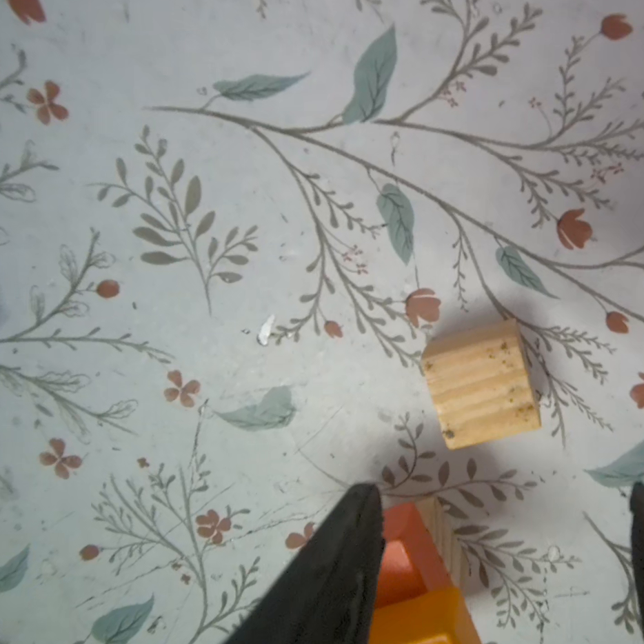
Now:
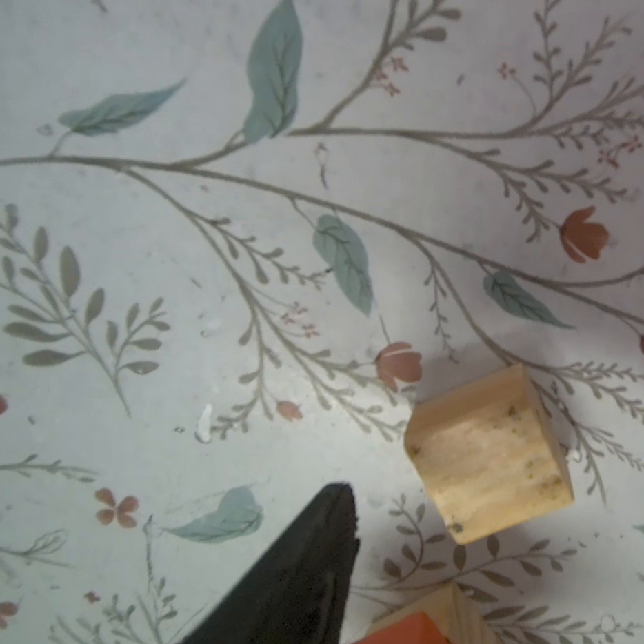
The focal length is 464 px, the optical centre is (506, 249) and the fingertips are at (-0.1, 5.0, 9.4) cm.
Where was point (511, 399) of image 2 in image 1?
[505, 339]
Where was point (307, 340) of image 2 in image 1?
[357, 275]
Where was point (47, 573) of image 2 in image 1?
[113, 435]
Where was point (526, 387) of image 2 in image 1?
[517, 333]
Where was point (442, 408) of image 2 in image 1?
[451, 341]
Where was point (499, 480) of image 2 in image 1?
[488, 399]
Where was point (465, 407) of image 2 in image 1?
[470, 341]
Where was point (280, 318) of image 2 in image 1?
[341, 255]
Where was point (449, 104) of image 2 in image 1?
[491, 119]
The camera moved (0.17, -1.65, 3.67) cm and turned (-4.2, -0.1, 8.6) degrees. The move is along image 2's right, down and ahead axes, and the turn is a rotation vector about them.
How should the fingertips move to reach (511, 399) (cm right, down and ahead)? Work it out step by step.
In image 1: (505, 339)
Lens distortion: small
Corrected for the turn = (505, 339) rotated by (4.2, 0.1, -8.6) degrees = (517, 303)
Parallax in y = 303 - 399 = -96 px
Pixels from centre = 303 - 249 = 54 px
Depth = (focal length · move down - pixels from centre · move ahead) / parallax = (464 · (-1.65) - 54 · 3.67) / (-96) = (-765.6 - 198.18) / (-96) = -963.78 / (-96) = 10.0 cm
Right of the camera ≈ 0.1 cm
Down from the camera ≈ 3.0 cm
Offset = (right, down, depth) - fingertips = (0.1, 3.0, 10.0) - (-0.1, 5.0, 9.4) = (0.2, -2.0, 0.6) cm
Between the fingers? maybe
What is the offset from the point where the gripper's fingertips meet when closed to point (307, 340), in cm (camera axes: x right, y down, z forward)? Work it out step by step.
In image 1: (357, 275)
Lens distortion: small
Corrected for the turn = (357, 275) rotated by (4.2, 0.1, -8.6) degrees = (361, 263)
Parallax in y = 263 - 340 = -77 px
Pixels from centre = 263 - 249 = 14 px
Depth = (focal length · move down - pixels from centre · move ahead) / parallax = (464 · (-1.65) - 14 · 3.67) / (-77) = (-765.6 - 51.38) / (-77) = -816.98 / (-77) = 10.6 cm
Right of the camera = (x - centre x) · depth / focal length = (307 - 506) · 10.6 / 464 = -4.5 cm
Down from the camera = (y - centre y) · depth / focal length = (340 - 249) · 10.6 / 464 = 2.1 cm
Offset = (right, down, depth) - fingertips = (-4.5, 2.1, 10.6) - (-0.1, 5.0, 9.4) = (-4.4, -2.9, 1.2) cm
Between the fingers? no
